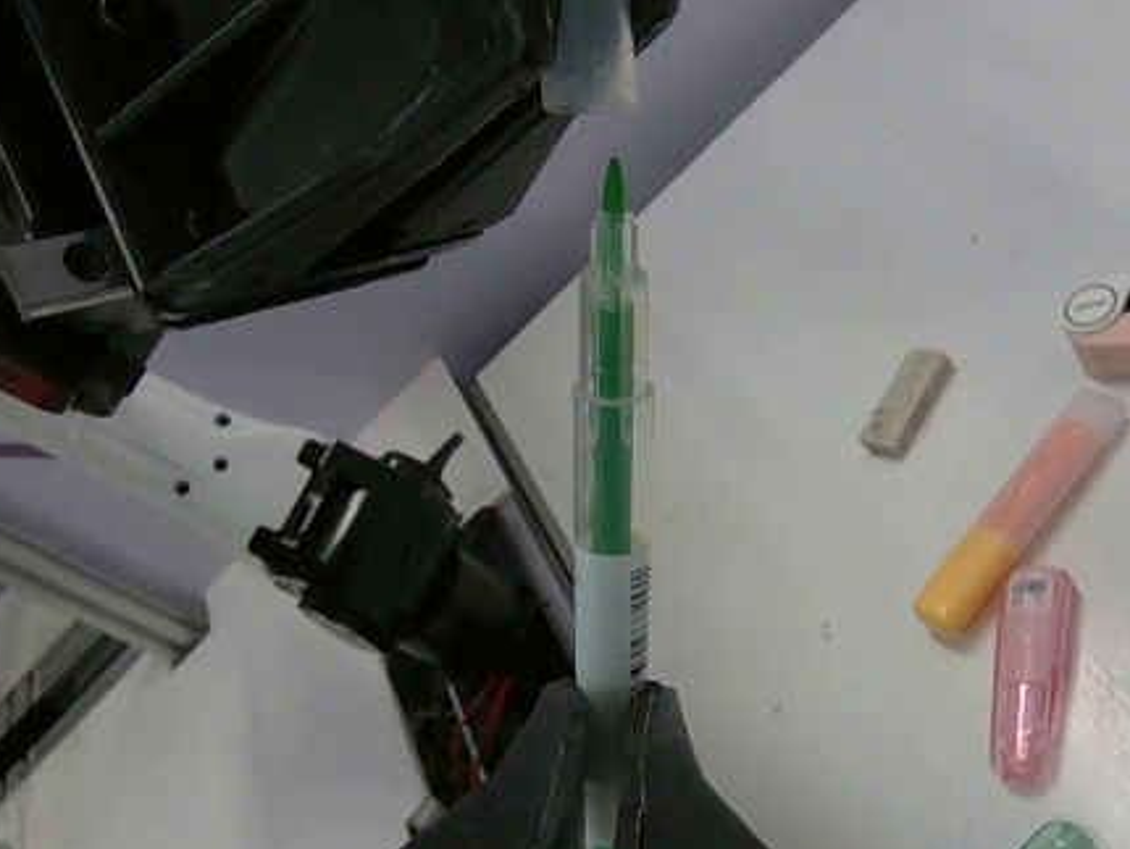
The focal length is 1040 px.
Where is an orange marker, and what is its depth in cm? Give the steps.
Location: (978, 566)
Endpoints: (929, 628), (1112, 397)
Apparent size = √((1112 - 929)² + (628 - 397)²) = 295 px
Actual size ≈ 12.2 cm
Distance = focal length · actual size / apparent size = 1040 · 12.2 / 295 = 43.0 cm
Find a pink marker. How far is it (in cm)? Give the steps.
Location: (1036, 619)
Endpoints: (1022, 792), (1042, 567)
Apparent size = √((1042 - 1022)² + (792 - 567)²) = 226 px
Actual size ≈ 8.5 cm
Distance = focal length · actual size / apparent size = 1040 · 8.5 / 226 = 39.1 cm
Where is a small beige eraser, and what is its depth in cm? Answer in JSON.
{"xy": [926, 369], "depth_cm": 48.1}
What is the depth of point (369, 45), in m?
0.11
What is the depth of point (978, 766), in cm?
38.3
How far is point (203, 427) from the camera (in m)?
0.46
